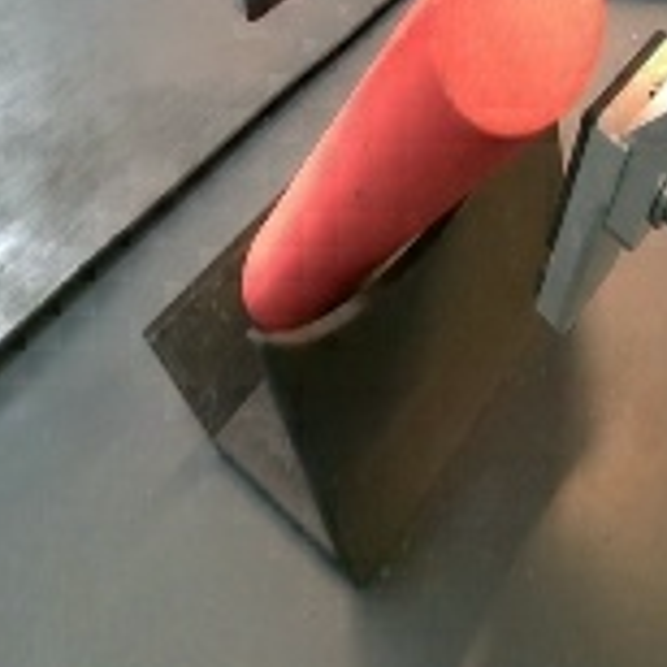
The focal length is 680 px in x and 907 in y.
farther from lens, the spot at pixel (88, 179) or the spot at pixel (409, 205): spot at pixel (88, 179)
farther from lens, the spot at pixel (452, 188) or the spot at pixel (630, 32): spot at pixel (630, 32)
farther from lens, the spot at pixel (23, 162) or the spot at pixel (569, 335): spot at pixel (23, 162)
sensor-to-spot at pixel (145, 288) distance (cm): 34.7
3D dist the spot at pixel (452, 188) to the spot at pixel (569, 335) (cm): 10.2
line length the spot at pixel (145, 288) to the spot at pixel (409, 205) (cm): 21.9
